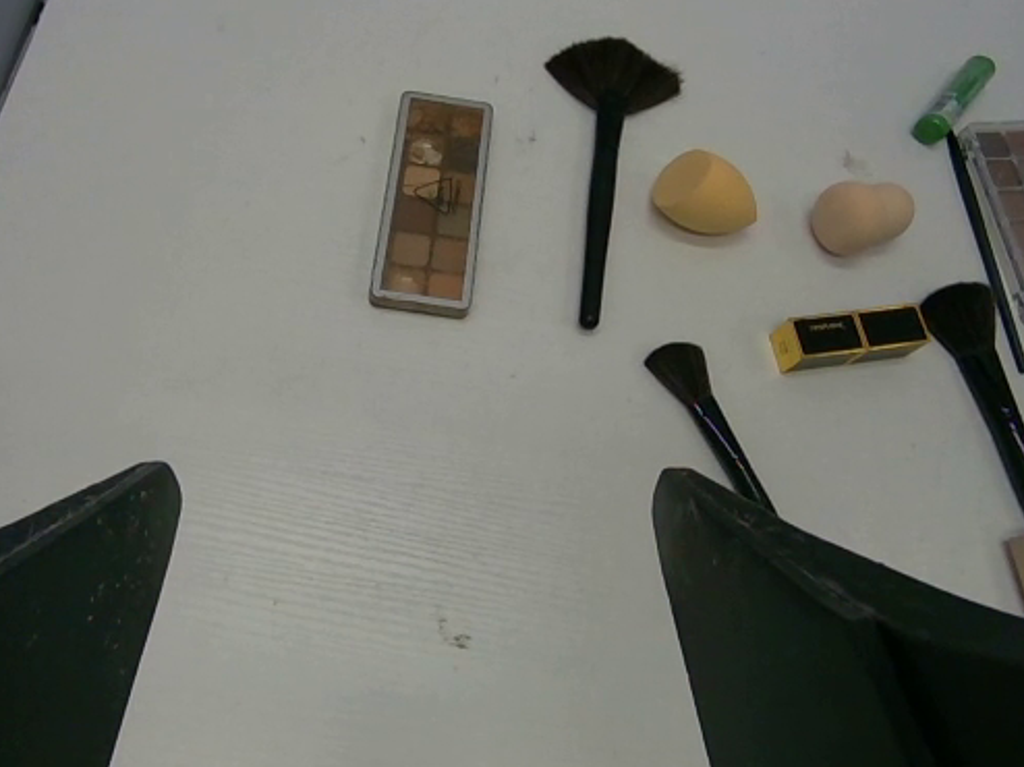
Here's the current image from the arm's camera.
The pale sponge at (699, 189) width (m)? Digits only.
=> 0.038
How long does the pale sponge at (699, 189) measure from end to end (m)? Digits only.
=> 0.055
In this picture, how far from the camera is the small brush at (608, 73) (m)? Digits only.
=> 0.465
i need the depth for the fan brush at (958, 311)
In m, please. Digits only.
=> 0.428
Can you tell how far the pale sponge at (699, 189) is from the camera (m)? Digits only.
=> 0.414
